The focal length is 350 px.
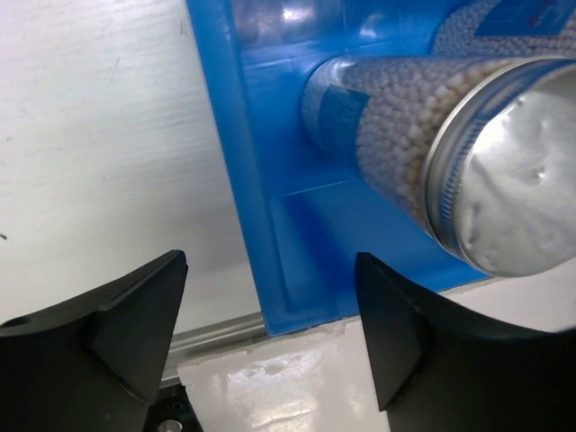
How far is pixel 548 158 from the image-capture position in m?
0.084

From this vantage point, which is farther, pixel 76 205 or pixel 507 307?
pixel 507 307

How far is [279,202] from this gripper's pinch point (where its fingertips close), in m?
0.093

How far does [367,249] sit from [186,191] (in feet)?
0.388

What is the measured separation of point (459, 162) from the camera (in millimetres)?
85

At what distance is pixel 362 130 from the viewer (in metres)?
0.131

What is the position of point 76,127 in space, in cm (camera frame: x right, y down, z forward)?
(-11.6, -5.2, 19.7)

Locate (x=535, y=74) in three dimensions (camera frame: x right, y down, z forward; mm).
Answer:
(58, -33, 80)

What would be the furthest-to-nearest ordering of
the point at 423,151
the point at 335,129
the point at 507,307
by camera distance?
the point at 507,307 → the point at 335,129 → the point at 423,151

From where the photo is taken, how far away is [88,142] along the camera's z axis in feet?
0.664

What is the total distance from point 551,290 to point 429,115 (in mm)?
331

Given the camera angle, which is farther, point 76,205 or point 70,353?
point 76,205

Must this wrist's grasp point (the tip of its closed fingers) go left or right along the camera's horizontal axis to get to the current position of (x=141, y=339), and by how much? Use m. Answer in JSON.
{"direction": "left", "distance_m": 0.036}

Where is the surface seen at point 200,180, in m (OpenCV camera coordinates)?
(-0.051, -0.025, 0.225)

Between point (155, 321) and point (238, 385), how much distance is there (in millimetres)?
218

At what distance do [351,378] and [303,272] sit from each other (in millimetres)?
210

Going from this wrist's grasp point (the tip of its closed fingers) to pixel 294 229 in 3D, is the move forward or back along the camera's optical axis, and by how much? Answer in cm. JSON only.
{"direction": "forward", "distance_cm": 6.3}

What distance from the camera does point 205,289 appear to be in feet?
0.856

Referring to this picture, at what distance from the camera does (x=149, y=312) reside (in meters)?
0.110

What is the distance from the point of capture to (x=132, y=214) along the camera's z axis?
0.740 ft

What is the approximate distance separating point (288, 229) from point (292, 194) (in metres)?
0.035

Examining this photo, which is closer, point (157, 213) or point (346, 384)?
point (157, 213)

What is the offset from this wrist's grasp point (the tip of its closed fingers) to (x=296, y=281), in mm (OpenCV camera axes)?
(12, 11, 11)

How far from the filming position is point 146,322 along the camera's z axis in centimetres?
10.8

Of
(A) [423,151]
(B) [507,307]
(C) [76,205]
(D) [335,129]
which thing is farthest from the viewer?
(B) [507,307]

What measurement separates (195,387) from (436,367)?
0.272 m

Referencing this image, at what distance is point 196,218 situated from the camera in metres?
0.235
